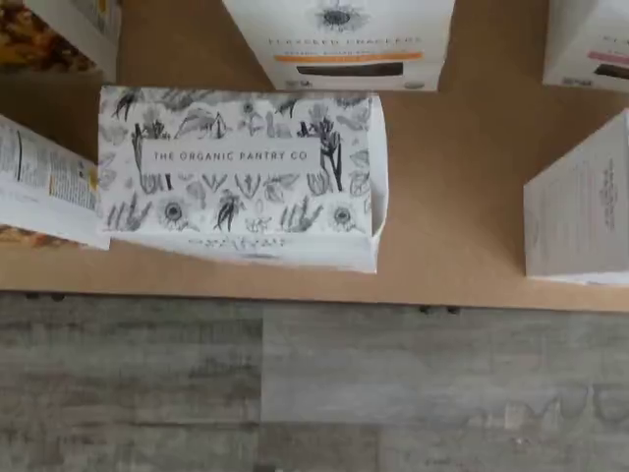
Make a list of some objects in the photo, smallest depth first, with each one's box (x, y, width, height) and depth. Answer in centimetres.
white patterned box: [99, 87, 289, 185]; 24.0 cm
white cardboard box: [524, 111, 105, 173]; 29.4 cm
white cardboard box: [543, 0, 86, 91]; 34.2 cm
white cardboard box: [0, 116, 109, 133]; 35.2 cm
white cardboard box: [224, 0, 231, 90]; 35.6 cm
white cardboard box: [0, 0, 122, 81]; 37.3 cm

